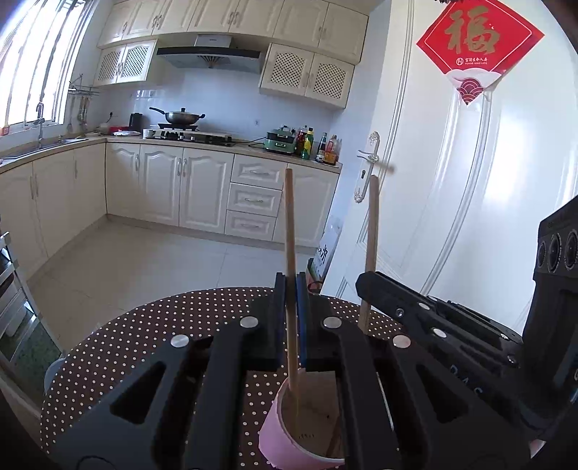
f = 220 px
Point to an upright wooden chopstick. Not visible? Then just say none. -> x=290, y=224
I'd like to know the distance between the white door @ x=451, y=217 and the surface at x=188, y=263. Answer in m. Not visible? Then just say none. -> 1.48 m
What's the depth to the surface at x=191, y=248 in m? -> 1.56 m
